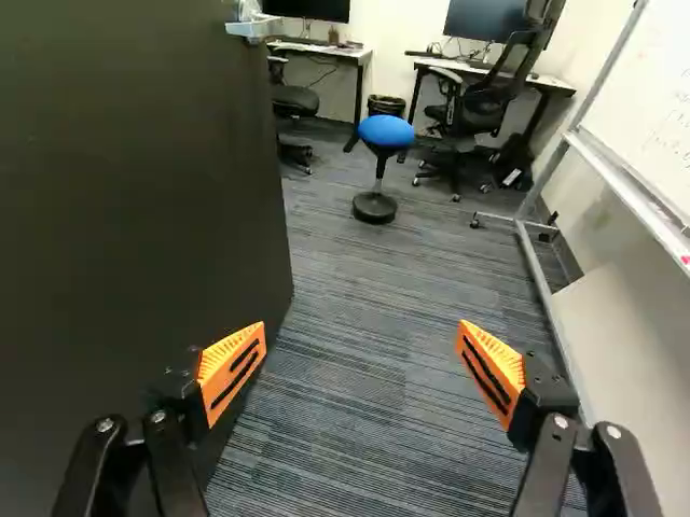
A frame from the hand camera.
The Euclidean distance from the blue stool at (386,133) to pixel (368,264) measures 0.71 m.
Along the camera's viewing axis, pixel (516,18) is 1.81 m out.
Behind the wheeled stand at (636,184), at a greater camera distance, sits the blue stool at (386,133), by 0.48 m.
Going straight from pixel (429,259) to the wheeled stand at (636,184) covers 0.90 m.
Of pixel (428,446) and pixel (372,45), the lower depth value goes to pixel (428,446).
The depth of pixel (443,51) is 2.19 m.
Relative to the camera, pixel (474,418) sits at a depth of 0.95 m.
The straight-line distance between pixel (443,51) and pixel (372,45) is 0.65 m.
